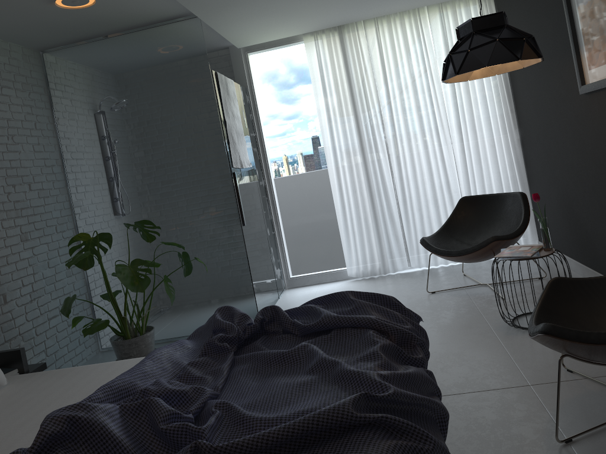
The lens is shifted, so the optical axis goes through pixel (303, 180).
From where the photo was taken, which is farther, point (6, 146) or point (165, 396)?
point (6, 146)

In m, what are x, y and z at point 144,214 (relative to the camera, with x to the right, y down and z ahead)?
(-1.30, 0.28, 4.28)

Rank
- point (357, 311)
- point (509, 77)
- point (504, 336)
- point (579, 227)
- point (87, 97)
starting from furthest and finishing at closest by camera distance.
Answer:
point (509, 77) > point (87, 97) > point (579, 227) > point (504, 336) > point (357, 311)

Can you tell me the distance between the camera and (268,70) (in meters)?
5.35

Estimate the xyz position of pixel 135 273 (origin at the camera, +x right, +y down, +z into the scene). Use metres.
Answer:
(-1.05, 0.58, 3.27)

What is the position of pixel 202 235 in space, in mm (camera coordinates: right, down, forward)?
(-811, 446, 4224)

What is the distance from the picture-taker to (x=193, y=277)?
14.0 feet

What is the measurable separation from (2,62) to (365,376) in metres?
3.63

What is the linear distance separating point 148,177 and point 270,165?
4.84 ft

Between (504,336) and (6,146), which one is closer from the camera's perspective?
(504,336)

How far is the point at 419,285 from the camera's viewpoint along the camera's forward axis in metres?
4.58

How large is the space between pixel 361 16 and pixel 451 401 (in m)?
3.50

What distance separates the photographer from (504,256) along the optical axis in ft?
10.4

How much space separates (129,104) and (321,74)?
185cm

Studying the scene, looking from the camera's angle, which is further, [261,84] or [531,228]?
[261,84]

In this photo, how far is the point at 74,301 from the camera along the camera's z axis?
164 inches

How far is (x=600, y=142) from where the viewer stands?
323 centimetres

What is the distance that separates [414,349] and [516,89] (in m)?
3.56

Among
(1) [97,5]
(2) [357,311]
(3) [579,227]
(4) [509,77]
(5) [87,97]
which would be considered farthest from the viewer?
(4) [509,77]

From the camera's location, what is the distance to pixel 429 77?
5.03 metres

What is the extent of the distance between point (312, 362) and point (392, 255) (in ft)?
11.5

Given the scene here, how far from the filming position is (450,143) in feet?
16.5

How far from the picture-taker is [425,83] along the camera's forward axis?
5.05 meters
